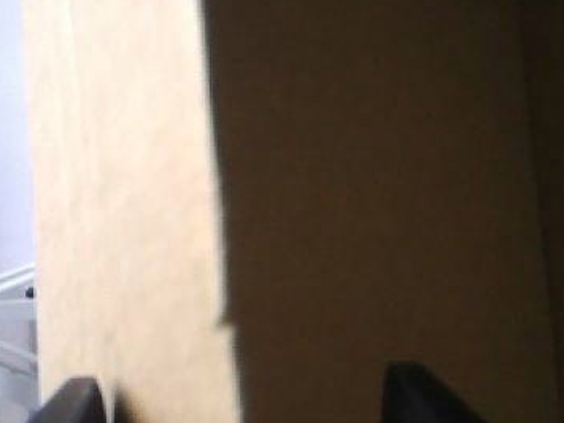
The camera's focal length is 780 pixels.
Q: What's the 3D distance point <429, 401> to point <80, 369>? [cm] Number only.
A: 6.6
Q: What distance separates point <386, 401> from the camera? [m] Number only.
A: 0.114
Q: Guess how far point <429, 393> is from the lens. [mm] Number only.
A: 105
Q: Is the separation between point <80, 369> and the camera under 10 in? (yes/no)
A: Yes.
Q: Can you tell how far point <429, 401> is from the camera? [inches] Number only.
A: 4.0
